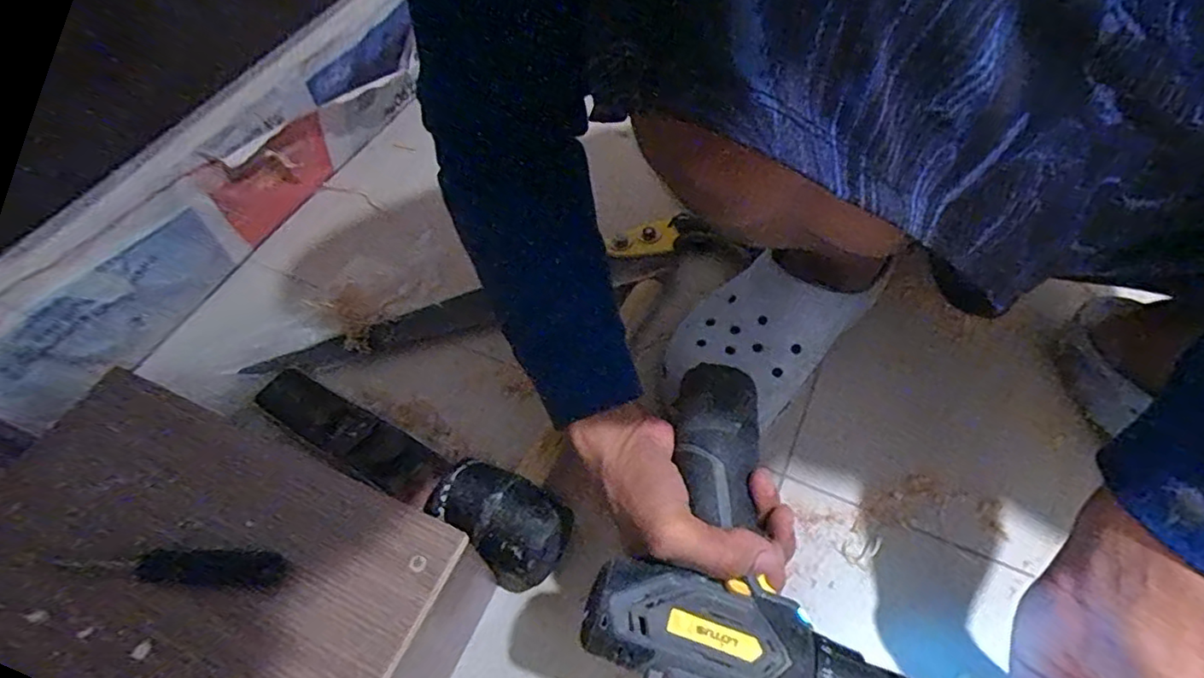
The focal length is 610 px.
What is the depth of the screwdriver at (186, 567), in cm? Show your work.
Edge pixels: (54, 565), (292, 565)
True span across the view ≈ 13.4 cm
Apparent span = 292 − 54 = 238 px
Distance = focal length × true span ÷ apparent span = 610 × 13.4 ÷ 238 = 34.3 cm
